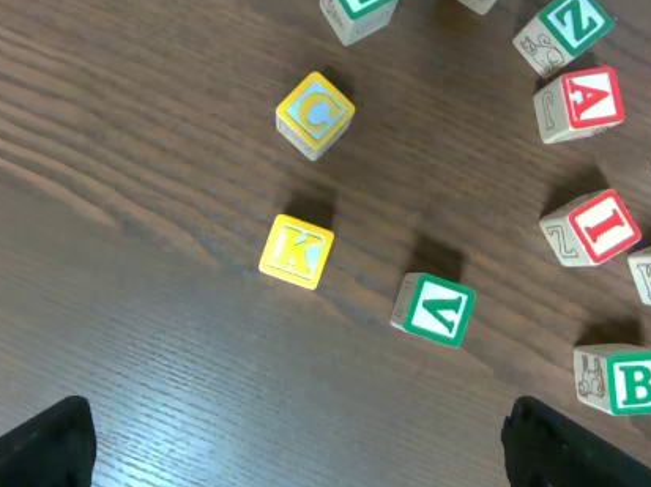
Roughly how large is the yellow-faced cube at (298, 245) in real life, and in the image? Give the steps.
True size ≈ 3.0 cm
Edges: (286, 281), (306, 223)
Apparent size = √((306 - 286)² + (281 - 223)²) = 61 px
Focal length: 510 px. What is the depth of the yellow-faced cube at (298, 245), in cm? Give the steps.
Distance from the camera = focal length × true size / apparent size = 510 × 3.0 / 61 = 25.1 cm
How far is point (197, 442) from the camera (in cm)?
27.5
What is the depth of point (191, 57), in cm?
28.5
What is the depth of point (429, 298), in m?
0.251
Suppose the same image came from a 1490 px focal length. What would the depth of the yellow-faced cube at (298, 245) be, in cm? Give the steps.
Distance from the camera = focal length × true size / apparent size = 1490 × 3.0 / 61 = 73.3 cm
